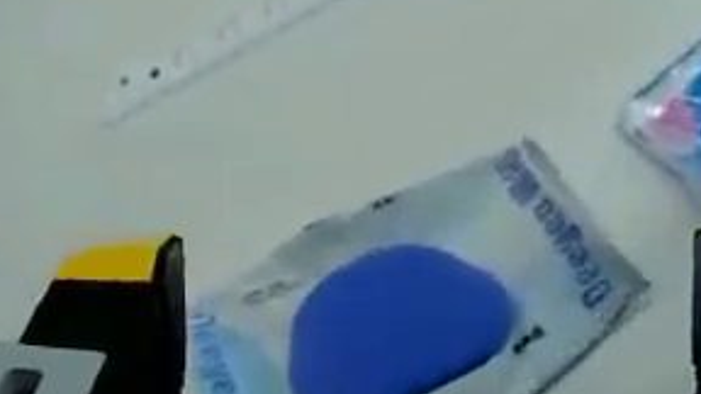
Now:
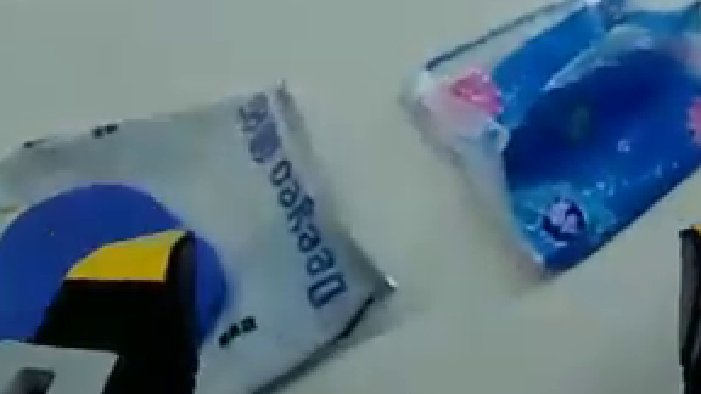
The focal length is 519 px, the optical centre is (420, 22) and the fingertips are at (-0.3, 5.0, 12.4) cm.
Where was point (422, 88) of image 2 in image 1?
[636, 118]
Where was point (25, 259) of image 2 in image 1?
[325, 324]
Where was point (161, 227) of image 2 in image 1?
[449, 270]
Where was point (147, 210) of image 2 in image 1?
[436, 260]
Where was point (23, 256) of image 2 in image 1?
[322, 323]
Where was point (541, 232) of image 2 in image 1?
out of view
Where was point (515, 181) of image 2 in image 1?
out of view
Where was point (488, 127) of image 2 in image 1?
[699, 147]
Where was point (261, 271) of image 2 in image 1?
[541, 289]
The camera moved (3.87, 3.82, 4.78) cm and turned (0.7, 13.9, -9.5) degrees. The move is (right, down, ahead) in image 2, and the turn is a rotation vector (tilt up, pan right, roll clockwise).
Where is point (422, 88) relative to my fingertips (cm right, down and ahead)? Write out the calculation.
Same point in image 1: (636, 118)
Lens distortion: too large to triangulate
Depth by eye ≈ 21.6 cm
Right of the camera = (x − centre x) × depth / focal length = (422 − 420) × 21.6 / 519 = 0.1 cm
Down from the camera = (y − centre y) × depth / focal length = (88 − 22) × 21.6 / 519 = 2.7 cm
From the fingertips = (right, down, depth) − fingertips = (0.1, 2.7, 21.6) − (-0.3, 5.0, 12.4) = (0.4, -2.3, 9.2) cm
Would closing now pinch that exact spot? no
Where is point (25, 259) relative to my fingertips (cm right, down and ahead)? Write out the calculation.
Same point in image 1: (325, 324)
Lens distortion: too large to triangulate
Depth by eye ≈ 14.1 cm
Right of the camera ≈ -15.3 cm
Down from the camera ≈ 9.2 cm
From the fingertips = (right, down, depth) − fingertips = (-15.3, 9.2, 14.1) − (-0.3, 5.0, 12.4) = (-15.0, 4.2, 1.7) cm
Would closing now pinch that exact spot? no
